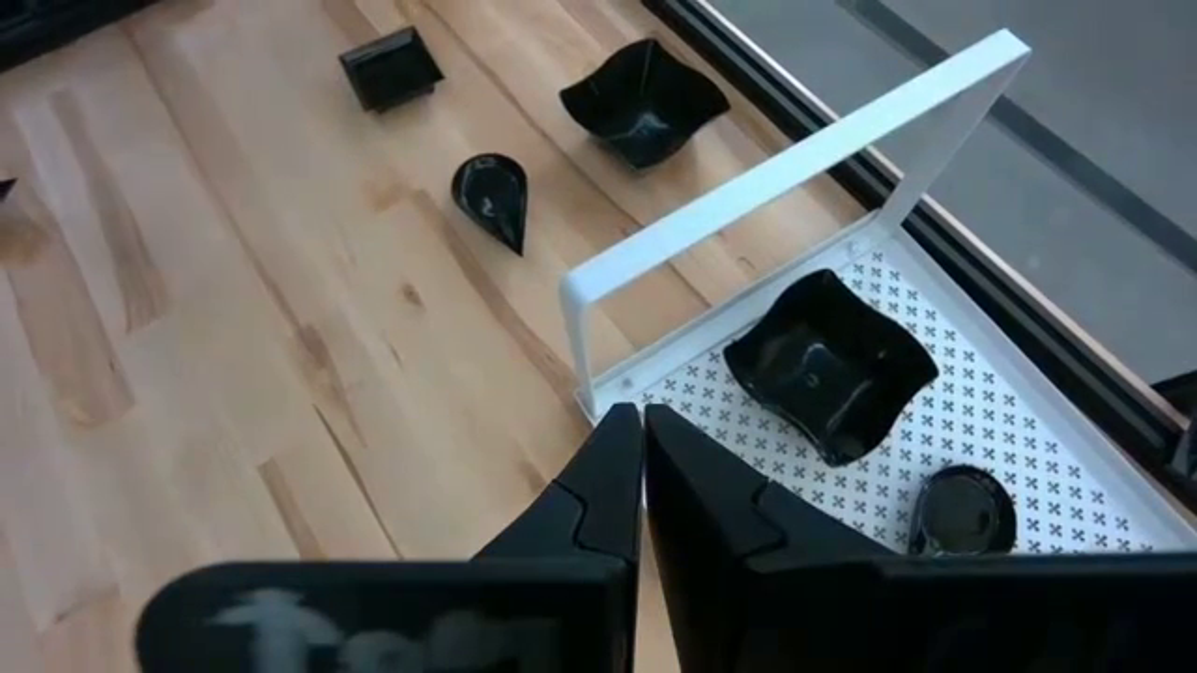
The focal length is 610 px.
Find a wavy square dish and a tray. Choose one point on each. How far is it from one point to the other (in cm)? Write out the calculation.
Wavy square dish: pixel (827, 365), depth ≈ 35.4 cm
Tray: pixel (805, 150), depth ≈ 23.4 cm
Offset across the image ≈ 10.4 cm
Depth offset = 35.4 − 23.4 = 12.0 cm
Distance = √(offset across the image² + depth offset²) = √(10.4² + 12.0²) = 15.9 cm
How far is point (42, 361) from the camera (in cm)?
38.0
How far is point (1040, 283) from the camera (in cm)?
131.6
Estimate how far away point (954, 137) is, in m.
0.308
